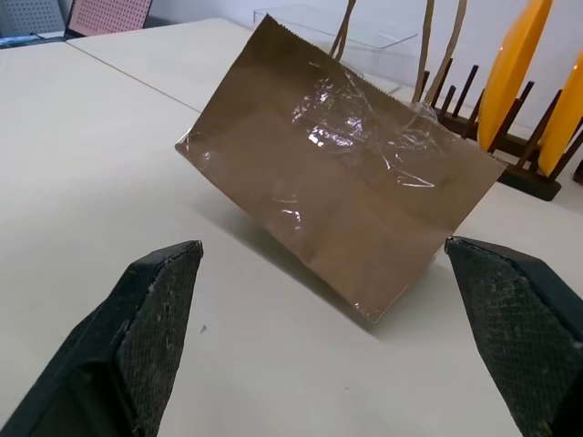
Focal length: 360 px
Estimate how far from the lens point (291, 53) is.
255 millimetres from the camera.
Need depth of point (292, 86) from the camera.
259 millimetres from the camera.
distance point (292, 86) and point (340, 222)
104 millimetres or so.
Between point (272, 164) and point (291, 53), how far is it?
My estimate is 80 millimetres.
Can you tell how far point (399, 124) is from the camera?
About 239 millimetres.
